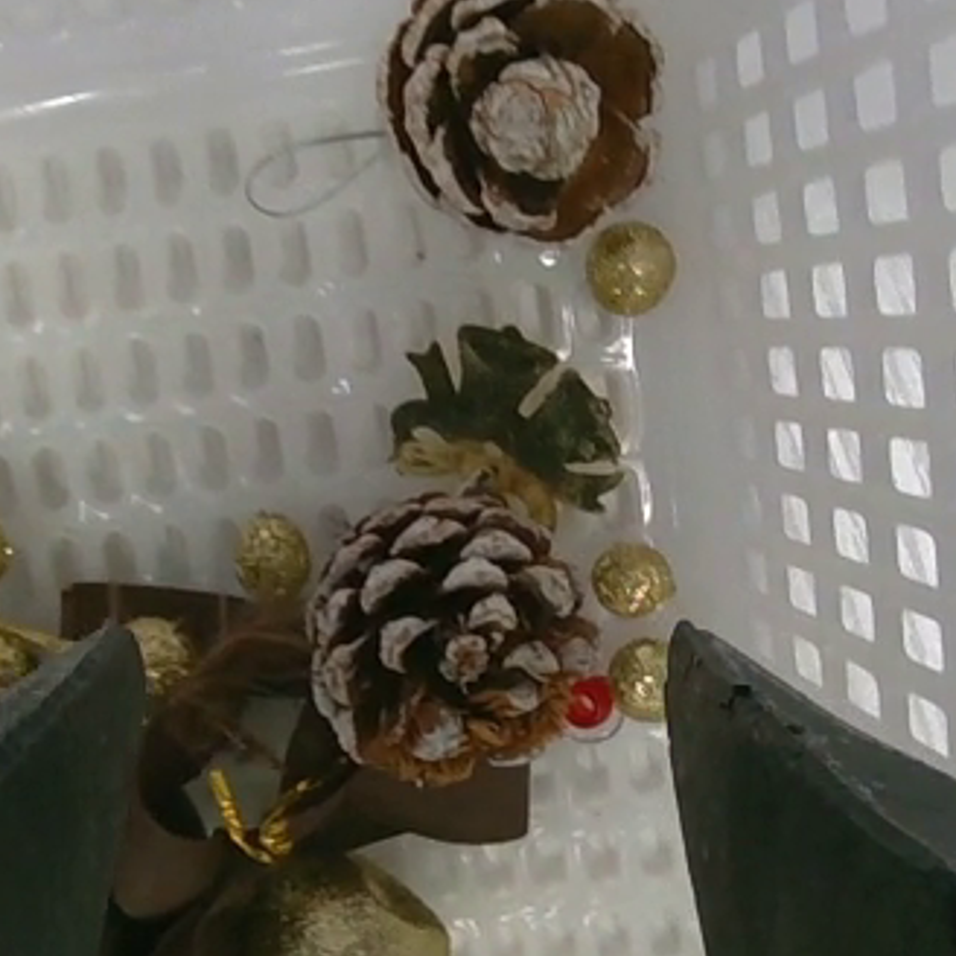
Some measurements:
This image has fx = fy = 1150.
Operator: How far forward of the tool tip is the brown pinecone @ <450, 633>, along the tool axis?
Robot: 6 mm
